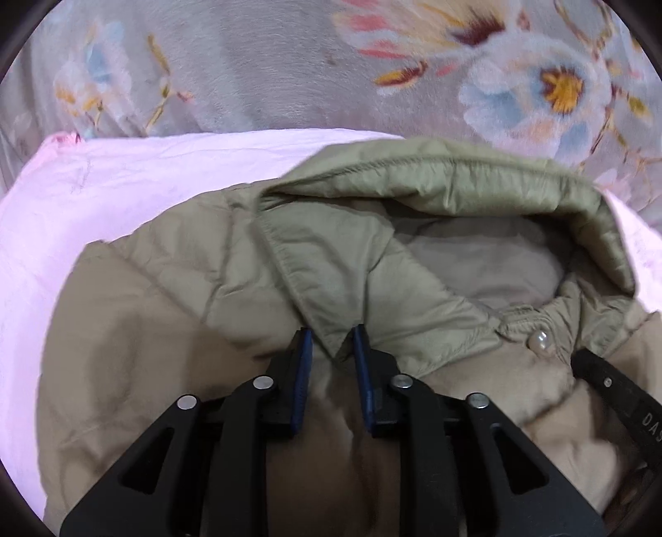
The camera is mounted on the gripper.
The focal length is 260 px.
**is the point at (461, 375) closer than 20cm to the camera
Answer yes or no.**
Yes.

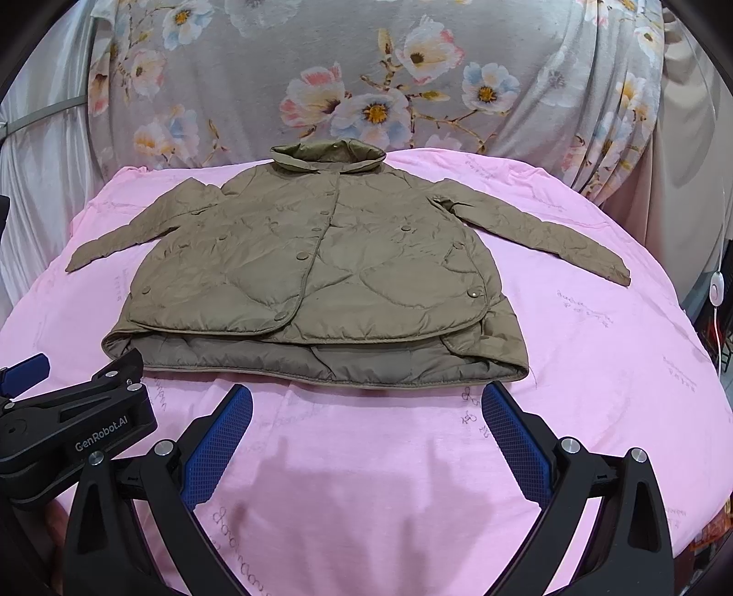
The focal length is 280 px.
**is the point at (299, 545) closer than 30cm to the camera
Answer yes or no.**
Yes.

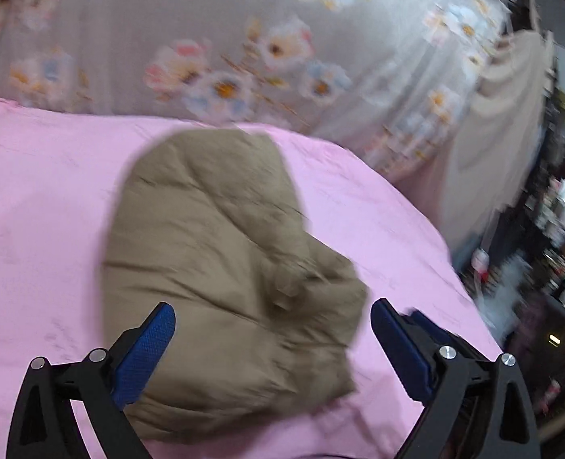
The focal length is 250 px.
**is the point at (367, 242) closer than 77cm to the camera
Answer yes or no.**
Yes.

